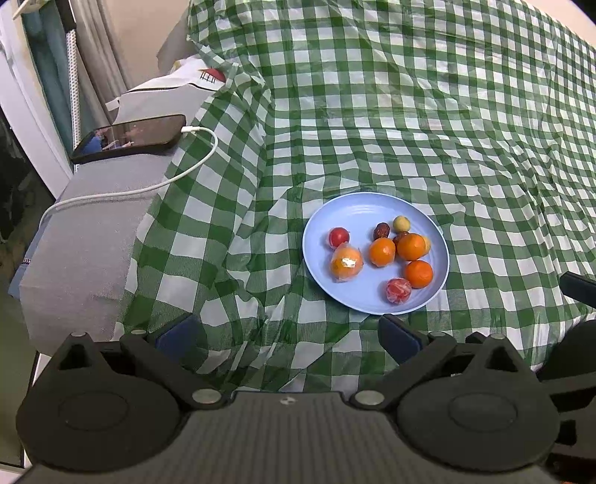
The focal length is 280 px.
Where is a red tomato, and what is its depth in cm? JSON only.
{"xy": [339, 236], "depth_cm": 35.7}
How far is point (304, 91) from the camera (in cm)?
57.1
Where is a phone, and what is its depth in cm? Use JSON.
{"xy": [130, 139], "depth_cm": 29.0}
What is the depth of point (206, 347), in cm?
22.5
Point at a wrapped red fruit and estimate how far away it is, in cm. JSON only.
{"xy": [399, 291], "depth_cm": 30.1}
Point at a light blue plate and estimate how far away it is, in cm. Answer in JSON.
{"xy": [358, 212], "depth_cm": 40.2}
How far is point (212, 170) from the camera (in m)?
0.349
